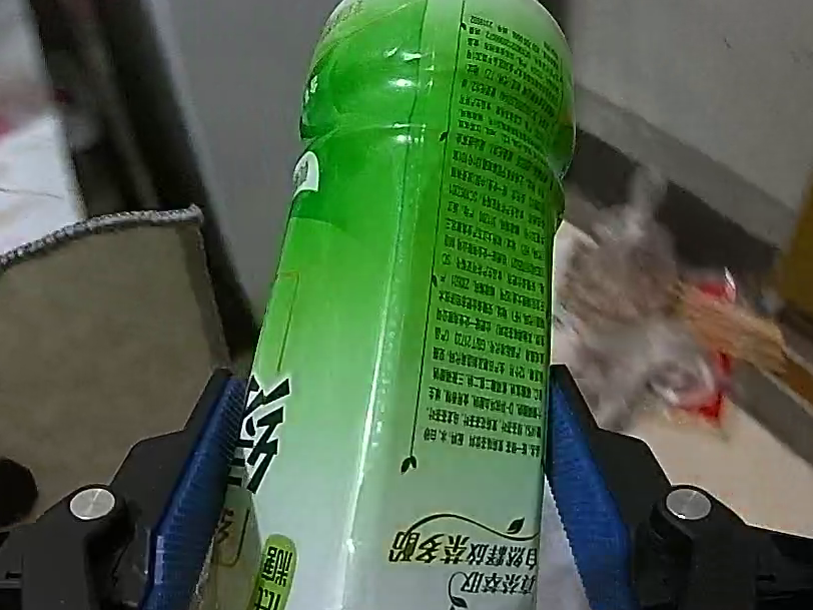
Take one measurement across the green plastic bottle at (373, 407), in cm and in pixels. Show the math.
Real span ≈ 5.2 cm
Edge pixels: (246, 399), (545, 419)
Span in the image = √((545 − 246)² + (419 − 399)²) = 300 px
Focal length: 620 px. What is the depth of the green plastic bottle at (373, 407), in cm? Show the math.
Distance = focal length × real span ÷ span in the image = 620 × 5.2 ÷ 300 = 10.7 cm
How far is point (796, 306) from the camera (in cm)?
72.0
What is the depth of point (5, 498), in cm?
12.7
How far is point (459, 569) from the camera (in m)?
0.083
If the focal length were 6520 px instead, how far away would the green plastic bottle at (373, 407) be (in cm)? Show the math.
Distance = focal length × real span ÷ span in the image = 6520 × 5.2 ÷ 300 = 113.0 cm
